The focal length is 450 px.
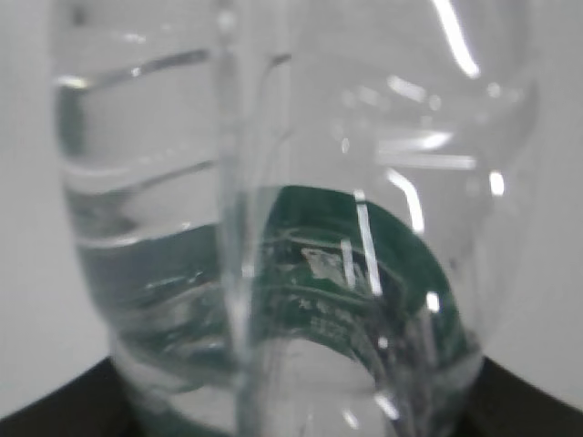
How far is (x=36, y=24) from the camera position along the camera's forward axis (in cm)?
33.1

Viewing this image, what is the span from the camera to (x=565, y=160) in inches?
11.63

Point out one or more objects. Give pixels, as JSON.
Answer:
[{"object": "clear ribbed bottle", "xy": [292, 183]}]

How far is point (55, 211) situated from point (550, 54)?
38.0 cm

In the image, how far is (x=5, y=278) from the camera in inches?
11.61

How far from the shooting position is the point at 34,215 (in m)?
0.326

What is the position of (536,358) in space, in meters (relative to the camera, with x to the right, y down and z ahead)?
(0.153, 0.098, 0.284)

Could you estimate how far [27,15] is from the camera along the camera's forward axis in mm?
322

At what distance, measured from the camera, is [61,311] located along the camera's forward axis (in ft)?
1.151

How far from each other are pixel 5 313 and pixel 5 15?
0.646 feet

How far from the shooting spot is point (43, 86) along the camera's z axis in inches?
13.27

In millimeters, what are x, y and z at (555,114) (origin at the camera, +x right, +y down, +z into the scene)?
(176, -60, 304)

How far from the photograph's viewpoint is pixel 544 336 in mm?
284

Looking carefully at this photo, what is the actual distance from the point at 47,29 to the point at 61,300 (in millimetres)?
208

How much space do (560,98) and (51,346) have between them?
40.2 centimetres
